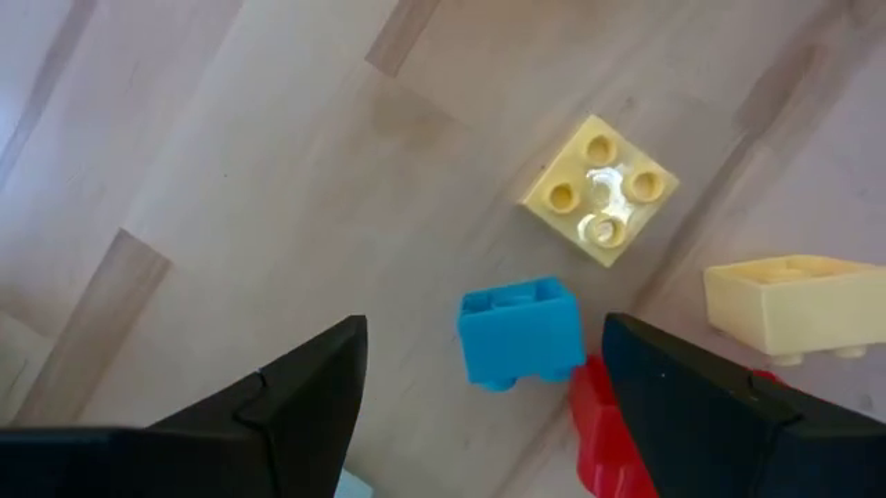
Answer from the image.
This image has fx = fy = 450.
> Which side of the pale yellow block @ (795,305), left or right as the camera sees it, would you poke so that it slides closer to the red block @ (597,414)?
Right.
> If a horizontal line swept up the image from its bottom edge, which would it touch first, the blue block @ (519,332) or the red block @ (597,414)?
The red block.
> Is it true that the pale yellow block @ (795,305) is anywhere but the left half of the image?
Yes.
